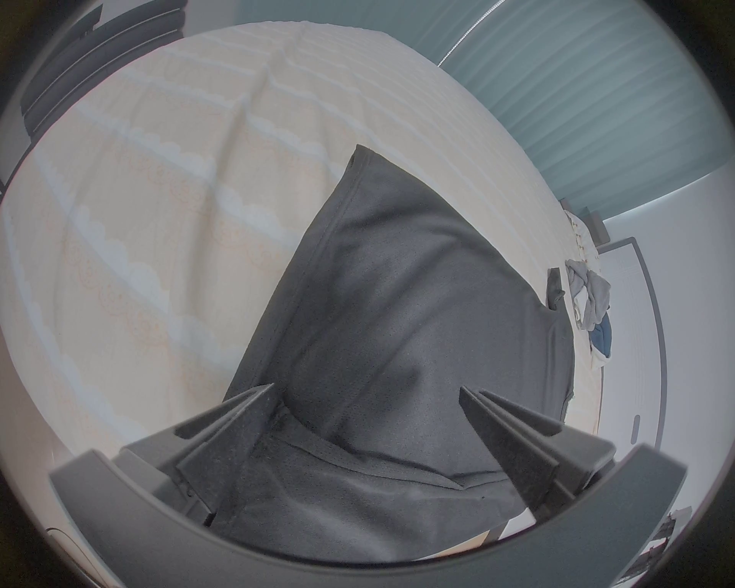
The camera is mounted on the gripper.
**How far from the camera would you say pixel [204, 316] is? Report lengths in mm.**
85 millimetres.

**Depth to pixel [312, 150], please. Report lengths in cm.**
13.7 centimetres.

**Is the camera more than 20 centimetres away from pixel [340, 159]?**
No.

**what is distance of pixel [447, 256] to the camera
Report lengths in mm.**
167 millimetres.

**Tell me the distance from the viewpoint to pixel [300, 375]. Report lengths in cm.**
9.5 centimetres.

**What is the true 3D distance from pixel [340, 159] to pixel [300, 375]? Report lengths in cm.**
16.3 centimetres.

